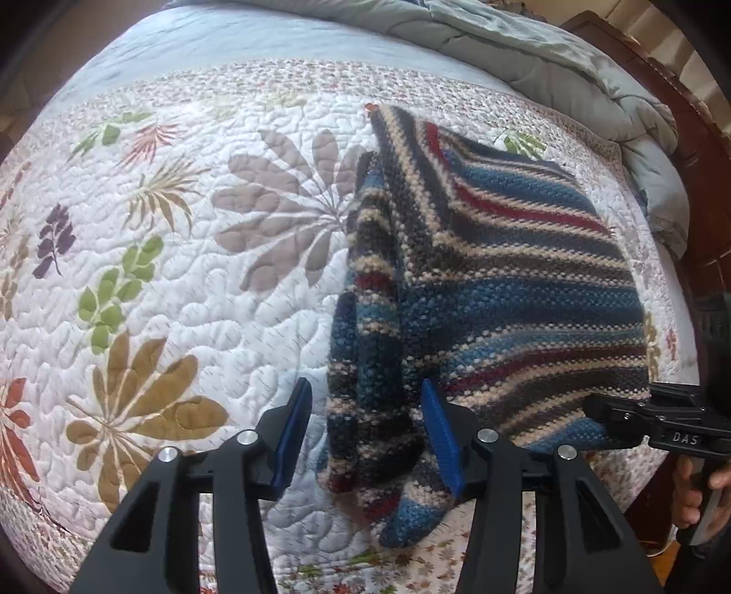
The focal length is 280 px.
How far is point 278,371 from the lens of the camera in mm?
161

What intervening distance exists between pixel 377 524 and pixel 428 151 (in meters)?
0.207

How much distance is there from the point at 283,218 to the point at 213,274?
6.5 cm

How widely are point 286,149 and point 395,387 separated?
22.7cm

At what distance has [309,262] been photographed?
0.613ft

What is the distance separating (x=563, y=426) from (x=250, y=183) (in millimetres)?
297

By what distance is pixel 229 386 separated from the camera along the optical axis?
151 mm

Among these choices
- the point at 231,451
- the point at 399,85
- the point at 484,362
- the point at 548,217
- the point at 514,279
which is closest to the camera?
the point at 231,451

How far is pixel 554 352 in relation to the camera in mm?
137

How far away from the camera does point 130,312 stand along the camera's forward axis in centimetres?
14.6

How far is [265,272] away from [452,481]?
6.37 inches

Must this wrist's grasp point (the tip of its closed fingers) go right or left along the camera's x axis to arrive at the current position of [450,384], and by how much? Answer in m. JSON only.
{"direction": "right", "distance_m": 0.035}

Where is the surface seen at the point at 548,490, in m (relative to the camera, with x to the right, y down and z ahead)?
(0.053, 0.052, 0.055)

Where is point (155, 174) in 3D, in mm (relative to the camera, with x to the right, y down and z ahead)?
(-196, -127, 185)

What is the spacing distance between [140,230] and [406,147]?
8.20 inches

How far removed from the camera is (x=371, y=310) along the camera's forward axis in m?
0.121

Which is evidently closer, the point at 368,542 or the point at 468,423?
the point at 468,423

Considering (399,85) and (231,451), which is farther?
(399,85)

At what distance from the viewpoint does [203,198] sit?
18.6 centimetres

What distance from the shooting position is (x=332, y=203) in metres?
0.208

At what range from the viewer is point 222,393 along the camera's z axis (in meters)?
0.148

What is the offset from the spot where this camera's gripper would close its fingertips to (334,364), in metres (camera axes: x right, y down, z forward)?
(-0.014, -0.010, 0.001)

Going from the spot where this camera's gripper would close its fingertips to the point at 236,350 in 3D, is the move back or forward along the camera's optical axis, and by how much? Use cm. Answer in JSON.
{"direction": "forward", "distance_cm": 2.8}

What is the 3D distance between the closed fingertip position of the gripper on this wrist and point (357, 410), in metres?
0.014

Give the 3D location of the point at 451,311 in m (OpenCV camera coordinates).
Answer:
(0.036, 0.000, 0.114)

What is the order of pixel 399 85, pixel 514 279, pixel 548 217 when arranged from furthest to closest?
pixel 399 85, pixel 548 217, pixel 514 279

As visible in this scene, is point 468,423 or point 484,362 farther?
point 484,362
